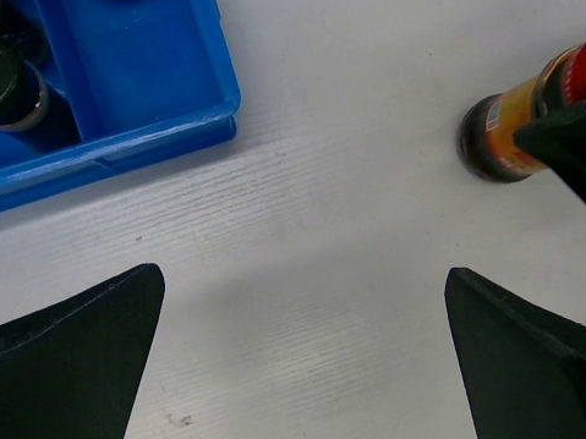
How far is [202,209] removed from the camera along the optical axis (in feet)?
1.106

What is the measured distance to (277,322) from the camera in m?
0.339

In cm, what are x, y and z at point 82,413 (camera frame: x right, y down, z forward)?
(-4.5, 4.2, 10.4)

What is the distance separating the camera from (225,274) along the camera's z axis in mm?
337

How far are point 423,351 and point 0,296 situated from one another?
0.964ft

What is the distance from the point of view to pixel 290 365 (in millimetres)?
338

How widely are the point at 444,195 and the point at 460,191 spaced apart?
1.3 cm

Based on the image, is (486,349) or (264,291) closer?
(486,349)

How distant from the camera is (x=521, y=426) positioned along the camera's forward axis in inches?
3.61

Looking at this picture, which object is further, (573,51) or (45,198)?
(45,198)

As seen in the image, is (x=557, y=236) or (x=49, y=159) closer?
(x=49, y=159)

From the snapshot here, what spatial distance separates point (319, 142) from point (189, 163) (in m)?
0.093

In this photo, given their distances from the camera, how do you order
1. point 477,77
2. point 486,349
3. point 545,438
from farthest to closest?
point 477,77 > point 486,349 > point 545,438

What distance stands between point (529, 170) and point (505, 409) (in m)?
0.240

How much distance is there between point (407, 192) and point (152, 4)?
8.84 inches

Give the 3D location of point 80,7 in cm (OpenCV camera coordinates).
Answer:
(-14.5, -14.4, 33.2)

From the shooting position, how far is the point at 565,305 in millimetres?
357

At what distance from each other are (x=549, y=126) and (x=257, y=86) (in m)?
0.199

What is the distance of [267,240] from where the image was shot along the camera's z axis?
34.0cm

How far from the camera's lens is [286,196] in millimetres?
342

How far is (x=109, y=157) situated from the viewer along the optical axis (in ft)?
0.893

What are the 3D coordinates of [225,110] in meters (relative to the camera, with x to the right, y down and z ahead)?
(-0.036, -0.058, 0.257)

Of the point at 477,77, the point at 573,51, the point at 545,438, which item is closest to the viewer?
the point at 545,438
